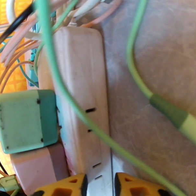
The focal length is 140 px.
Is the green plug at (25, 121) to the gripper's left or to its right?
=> left
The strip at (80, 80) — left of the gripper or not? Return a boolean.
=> True
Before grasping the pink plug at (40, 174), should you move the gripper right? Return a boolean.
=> False
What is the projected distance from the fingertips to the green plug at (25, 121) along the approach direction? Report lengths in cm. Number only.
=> 0.6
